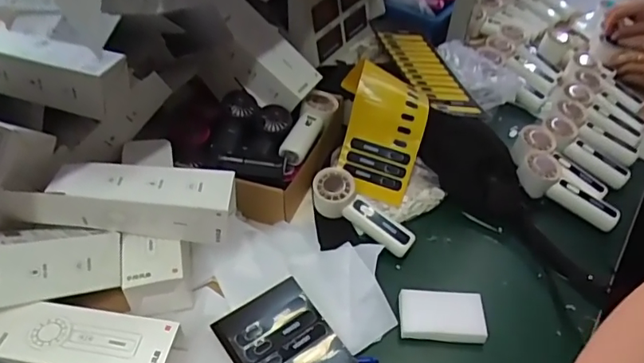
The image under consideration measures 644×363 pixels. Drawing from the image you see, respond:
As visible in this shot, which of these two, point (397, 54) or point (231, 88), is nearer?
point (231, 88)

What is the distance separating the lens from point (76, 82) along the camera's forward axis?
59.2 centimetres

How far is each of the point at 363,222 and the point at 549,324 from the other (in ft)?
0.90

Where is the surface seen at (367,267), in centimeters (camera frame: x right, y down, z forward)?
(5.6, 10.7, 63.6)

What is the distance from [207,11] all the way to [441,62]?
0.42 meters

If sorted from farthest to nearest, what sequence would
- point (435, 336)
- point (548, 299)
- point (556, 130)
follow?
1. point (556, 130)
2. point (548, 299)
3. point (435, 336)

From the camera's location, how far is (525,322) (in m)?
0.66

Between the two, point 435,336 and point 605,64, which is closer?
point 435,336

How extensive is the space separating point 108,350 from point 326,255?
0.924ft

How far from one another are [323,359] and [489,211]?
1.129 ft

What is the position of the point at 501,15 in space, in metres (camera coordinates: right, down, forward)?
(0.398, -0.366, 1.139)

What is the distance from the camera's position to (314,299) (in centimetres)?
61.2

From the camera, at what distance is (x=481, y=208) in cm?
75.6

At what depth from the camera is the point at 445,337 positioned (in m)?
0.61

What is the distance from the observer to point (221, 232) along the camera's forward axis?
1.898ft

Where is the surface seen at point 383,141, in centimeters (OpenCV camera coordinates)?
(8.9, -5.7, 73.9)

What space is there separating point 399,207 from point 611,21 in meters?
0.69

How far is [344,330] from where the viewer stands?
0.59 m

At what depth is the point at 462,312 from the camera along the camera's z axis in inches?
24.73

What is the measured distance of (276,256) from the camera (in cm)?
65.1

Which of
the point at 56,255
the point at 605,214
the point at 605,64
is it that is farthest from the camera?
the point at 605,64

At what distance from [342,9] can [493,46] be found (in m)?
0.32

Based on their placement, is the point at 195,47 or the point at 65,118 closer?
the point at 65,118
